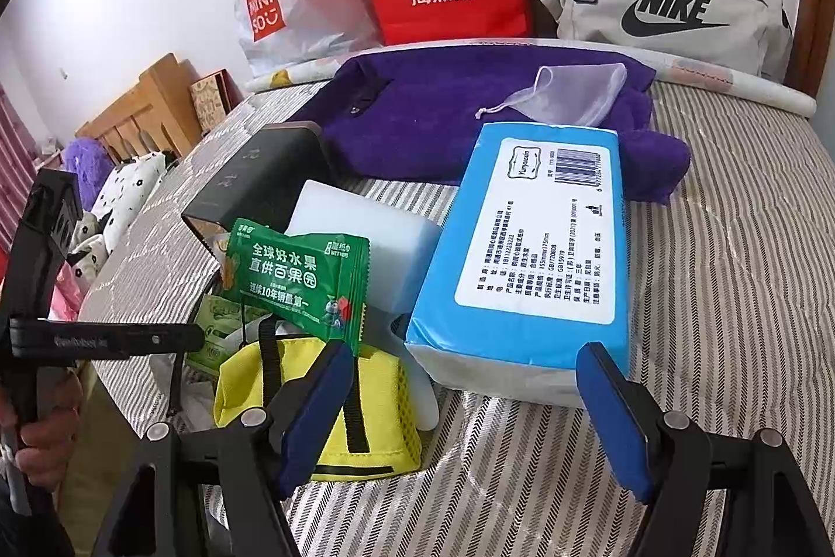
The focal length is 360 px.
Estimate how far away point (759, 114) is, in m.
0.305
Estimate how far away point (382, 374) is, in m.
0.156
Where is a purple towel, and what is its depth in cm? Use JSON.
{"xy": [394, 116], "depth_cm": 35.7}
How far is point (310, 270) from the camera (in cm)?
17.1
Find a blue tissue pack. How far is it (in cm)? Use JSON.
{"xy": [524, 282], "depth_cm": 14.4}
